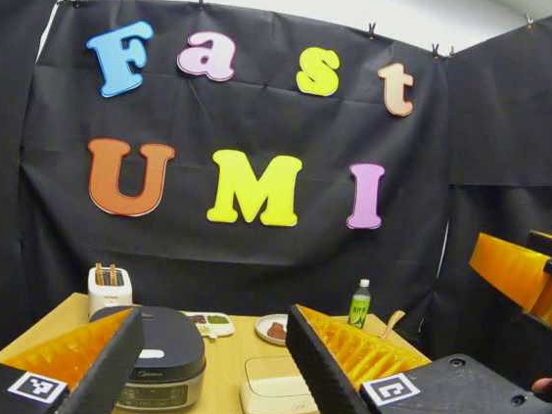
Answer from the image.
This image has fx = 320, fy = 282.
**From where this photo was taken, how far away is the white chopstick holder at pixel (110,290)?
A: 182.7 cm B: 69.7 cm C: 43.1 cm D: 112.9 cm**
B

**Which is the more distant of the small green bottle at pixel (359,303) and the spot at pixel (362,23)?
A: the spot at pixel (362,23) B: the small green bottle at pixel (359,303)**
A

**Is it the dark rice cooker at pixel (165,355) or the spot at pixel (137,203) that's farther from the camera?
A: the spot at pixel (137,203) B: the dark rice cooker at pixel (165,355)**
A

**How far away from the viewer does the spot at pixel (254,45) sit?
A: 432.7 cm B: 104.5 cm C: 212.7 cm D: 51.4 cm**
B

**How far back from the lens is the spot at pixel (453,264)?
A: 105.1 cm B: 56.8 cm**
A

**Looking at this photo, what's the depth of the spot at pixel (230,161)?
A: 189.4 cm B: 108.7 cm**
B

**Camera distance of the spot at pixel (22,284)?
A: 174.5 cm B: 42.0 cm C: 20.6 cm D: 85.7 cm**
D

